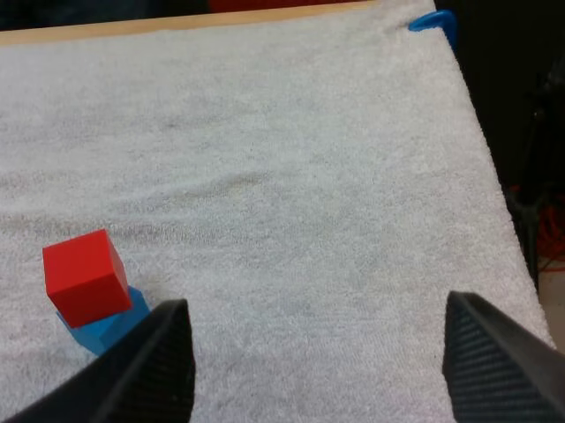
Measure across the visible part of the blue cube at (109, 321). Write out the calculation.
Actual span: about 5.1 cm
Endpoints: (72, 335), (147, 308)
Span in pixels = sqrt((147 - 72)^2 + (335 - 308)^2) = 80 px
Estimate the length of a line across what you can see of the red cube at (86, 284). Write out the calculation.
Actual span: about 5.3 cm
Endpoints: (72, 238), (97, 319)
Span in pixels = sqrt((97 - 72)^2 + (319 - 238)^2) = 85 px
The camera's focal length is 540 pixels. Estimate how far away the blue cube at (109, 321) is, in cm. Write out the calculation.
Depth = focal length * actual span / span in pixels = 540 * 5.1 / 80 = 34.4 cm
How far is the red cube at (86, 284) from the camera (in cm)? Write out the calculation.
Depth = focal length * actual span / span in pixels = 540 * 5.3 / 85 = 33.7 cm
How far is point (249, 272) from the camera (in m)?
0.402
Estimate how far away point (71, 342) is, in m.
0.374
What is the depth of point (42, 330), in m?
0.382
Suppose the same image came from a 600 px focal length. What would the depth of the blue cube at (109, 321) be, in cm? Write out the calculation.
Depth = focal length * actual span / span in pixels = 600 * 5.1 / 80 = 38.2 cm
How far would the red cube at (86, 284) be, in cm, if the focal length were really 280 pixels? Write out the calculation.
Depth = focal length * actual span / span in pixels = 280 * 5.3 / 85 = 17.5 cm
